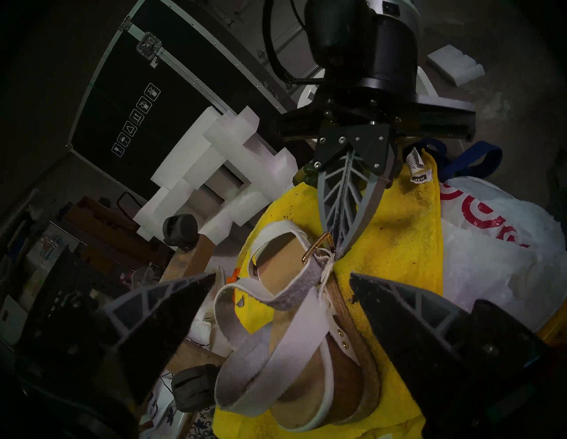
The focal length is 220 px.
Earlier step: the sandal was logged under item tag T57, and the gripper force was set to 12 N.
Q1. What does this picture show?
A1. A strappy sandal rests on a yellow cloth between dark gripper fingers, with another robot gripper reaching down to it and a black case, white foam and a plastic bag around it.

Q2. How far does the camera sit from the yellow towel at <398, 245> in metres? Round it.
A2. 0.19 metres

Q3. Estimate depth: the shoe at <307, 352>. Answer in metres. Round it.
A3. 0.10 metres

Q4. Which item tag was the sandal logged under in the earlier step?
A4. The sandal was logged under item tag T57.

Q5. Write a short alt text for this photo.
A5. Robot grippers working around a pale strappy sandal on a yellow cloth.

